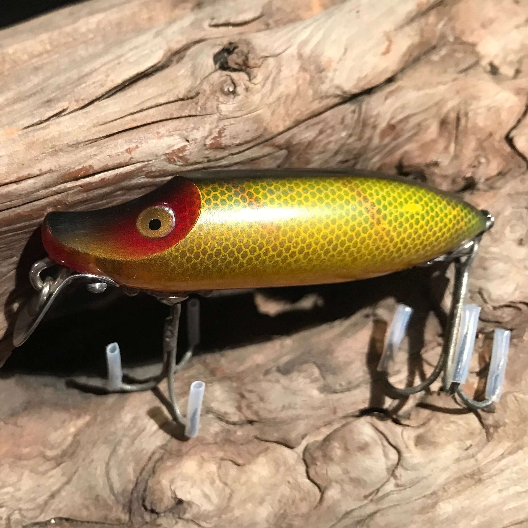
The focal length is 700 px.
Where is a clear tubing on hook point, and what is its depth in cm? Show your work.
Pixel: (466, 342)
Edge pixels: (459, 383), (472, 304)
Apparent size = sqrt((472 - 459)**2 + (383 - 304)**2) = 80 px
Physical size ~ 1.3 cm
Distance from the camera = focal length * physical size / apparent size = 700 * 1.3 / 80 = 11.4 cm
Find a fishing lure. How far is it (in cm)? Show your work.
Pixel: (267, 254)
Edge pixels: (35, 265), (475, 254)
Apparent size = sqrt((475 - 35)**2 + (265 - 254)**2) = 440 px
Physical size ~ 6.4 cm
Distance from the camera = focal length * physical size / apparent size = 700 * 6.4 / 440 = 10.2 cm
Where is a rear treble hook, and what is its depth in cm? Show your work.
Pixel: (454, 339)
Edge pixels: (454, 393), (455, 250)
Apparent size = sqrt((455 - 454)**2 + (393 - 250)**2) = 143 px
Physical size ~ 2.3 cm
Distance from the camera = focal length * physical size / apparent size = 700 * 2.3 / 143 = 11.3 cm
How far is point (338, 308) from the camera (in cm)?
13.1
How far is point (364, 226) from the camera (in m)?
0.103
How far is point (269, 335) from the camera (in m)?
0.130
